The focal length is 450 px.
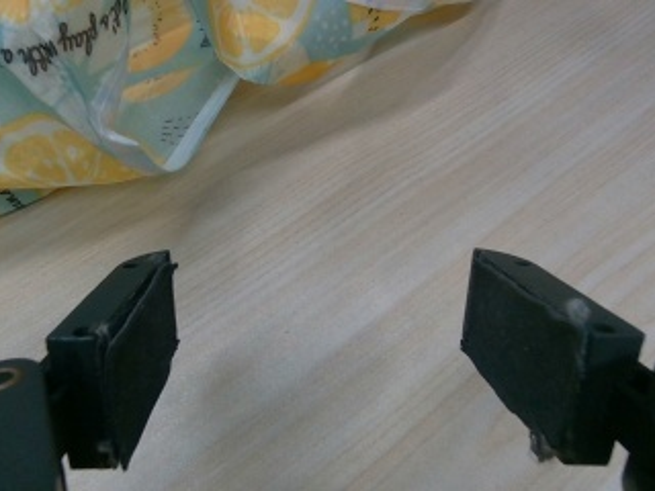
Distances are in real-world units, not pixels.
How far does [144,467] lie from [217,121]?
0.121m

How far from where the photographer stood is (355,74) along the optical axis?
18.6 centimetres

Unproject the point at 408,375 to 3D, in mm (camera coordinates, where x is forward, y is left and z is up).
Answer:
(128, -22, -37)

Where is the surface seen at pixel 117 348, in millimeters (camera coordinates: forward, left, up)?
(67, 33, -16)

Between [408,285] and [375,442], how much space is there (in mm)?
47

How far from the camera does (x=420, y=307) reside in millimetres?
138

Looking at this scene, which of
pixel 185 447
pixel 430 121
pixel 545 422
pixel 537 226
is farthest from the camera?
pixel 430 121

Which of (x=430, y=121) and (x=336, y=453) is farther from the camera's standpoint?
(x=430, y=121)

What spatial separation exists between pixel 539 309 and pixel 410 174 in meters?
0.099

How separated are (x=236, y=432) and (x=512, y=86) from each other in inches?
6.51

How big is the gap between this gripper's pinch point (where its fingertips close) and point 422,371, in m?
0.042

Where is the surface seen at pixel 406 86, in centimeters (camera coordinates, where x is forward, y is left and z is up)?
(18.3, -3.1, 6.4)

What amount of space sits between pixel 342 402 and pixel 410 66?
0.138 metres

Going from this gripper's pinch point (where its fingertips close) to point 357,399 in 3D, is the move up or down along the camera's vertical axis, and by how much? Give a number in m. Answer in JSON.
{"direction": "down", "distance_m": 0.035}

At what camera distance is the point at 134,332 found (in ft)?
0.240

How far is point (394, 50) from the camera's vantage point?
194 millimetres

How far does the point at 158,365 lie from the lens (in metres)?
0.086

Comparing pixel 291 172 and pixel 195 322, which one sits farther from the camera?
pixel 291 172

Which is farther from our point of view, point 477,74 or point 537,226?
point 477,74

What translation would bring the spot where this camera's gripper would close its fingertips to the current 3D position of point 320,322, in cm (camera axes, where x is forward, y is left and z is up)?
(2.0, 0.1, -1.5)

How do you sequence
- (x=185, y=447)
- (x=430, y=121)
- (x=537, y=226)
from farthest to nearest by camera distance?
(x=430, y=121) → (x=537, y=226) → (x=185, y=447)

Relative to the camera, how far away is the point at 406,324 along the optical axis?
135 mm

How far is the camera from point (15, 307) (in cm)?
13.0

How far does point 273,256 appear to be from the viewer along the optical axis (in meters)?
0.144

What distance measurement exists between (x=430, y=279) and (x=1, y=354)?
132mm

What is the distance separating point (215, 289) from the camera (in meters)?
0.137

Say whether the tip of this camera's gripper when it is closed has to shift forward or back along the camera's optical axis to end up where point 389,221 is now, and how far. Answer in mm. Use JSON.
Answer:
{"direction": "forward", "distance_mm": 38}
